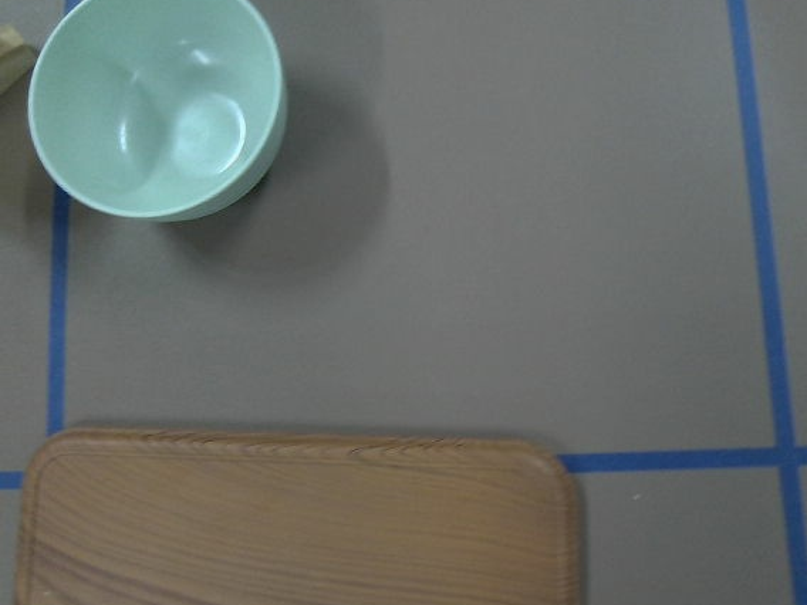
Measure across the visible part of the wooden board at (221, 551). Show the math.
Actual span ~ 30.0 cm
Edge pixels: (20, 551), (577, 551)
Span in the image = 577 - 20 = 557 px
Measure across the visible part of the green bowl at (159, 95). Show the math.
Actual span ~ 13.6 cm
Edge pixels: (29, 105), (286, 105)
Span in the image = 286 - 29 = 257 px
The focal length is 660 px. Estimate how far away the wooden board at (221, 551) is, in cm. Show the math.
Distance from the camera = focal length * actual span / span in the image = 660 * 30.0 / 557 = 35.5 cm
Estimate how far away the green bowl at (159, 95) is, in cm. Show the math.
Distance from the camera = focal length * actual span / span in the image = 660 * 13.6 / 257 = 34.9 cm
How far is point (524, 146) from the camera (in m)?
0.375
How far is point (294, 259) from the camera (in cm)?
37.7
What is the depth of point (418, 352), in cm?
36.4
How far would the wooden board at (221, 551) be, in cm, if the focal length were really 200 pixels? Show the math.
Distance from the camera = focal length * actual span / span in the image = 200 * 30.0 / 557 = 10.8 cm
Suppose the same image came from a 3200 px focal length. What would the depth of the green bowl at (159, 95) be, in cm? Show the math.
Distance from the camera = focal length * actual span / span in the image = 3200 * 13.6 / 257 = 169.3 cm
